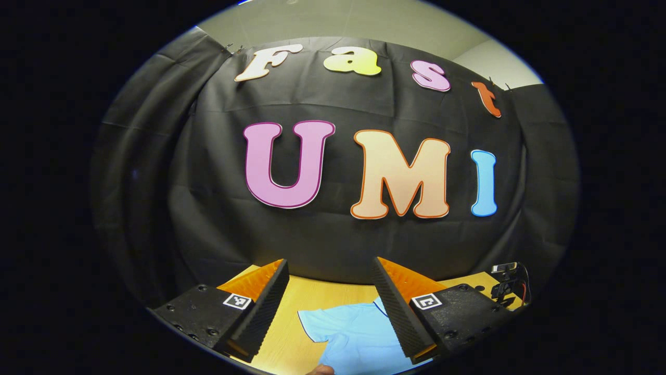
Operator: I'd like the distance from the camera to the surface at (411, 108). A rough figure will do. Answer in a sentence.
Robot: It's 0.48 metres away.
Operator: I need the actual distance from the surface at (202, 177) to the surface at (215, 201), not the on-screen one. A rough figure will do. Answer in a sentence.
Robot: I get 0.13 metres.
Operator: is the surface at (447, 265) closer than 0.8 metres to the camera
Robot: yes
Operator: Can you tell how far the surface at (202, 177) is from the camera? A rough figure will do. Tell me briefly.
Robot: 0.53 metres.
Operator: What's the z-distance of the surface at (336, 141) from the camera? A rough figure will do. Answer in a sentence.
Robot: I'd estimate 0.49 metres.
